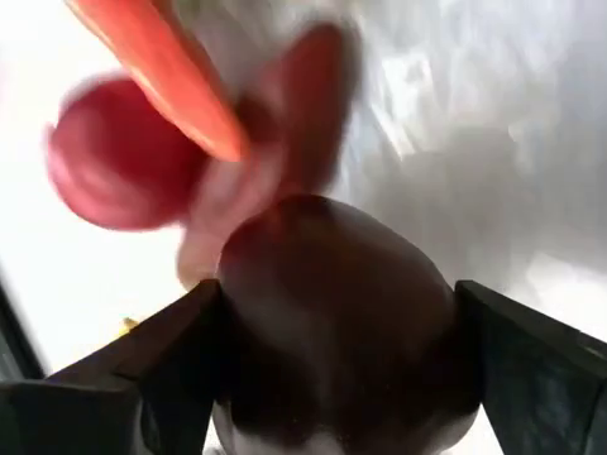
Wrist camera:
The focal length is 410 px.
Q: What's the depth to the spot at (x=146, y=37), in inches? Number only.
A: 5.6
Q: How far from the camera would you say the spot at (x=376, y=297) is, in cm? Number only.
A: 8.0
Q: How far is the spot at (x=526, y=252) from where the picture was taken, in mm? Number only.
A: 131
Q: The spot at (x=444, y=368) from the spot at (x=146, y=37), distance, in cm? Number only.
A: 14.1
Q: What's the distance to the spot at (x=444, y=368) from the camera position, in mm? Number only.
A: 81
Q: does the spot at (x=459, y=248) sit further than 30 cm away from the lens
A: no
